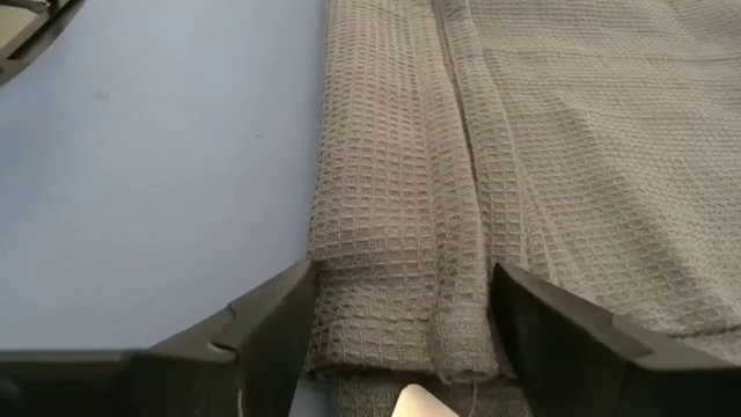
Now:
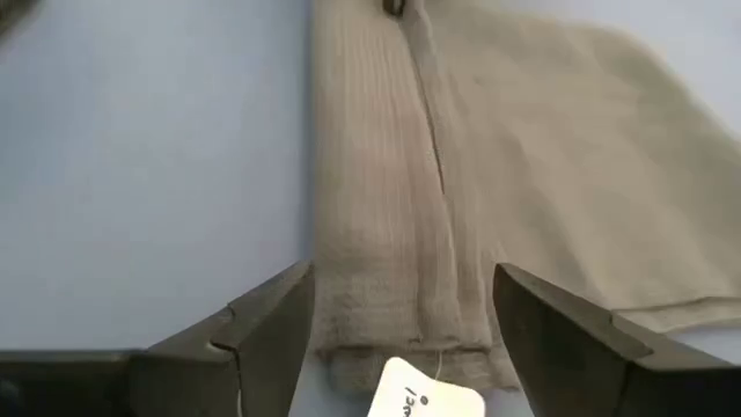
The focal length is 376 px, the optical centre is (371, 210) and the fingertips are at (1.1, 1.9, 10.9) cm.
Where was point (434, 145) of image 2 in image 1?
[464, 126]
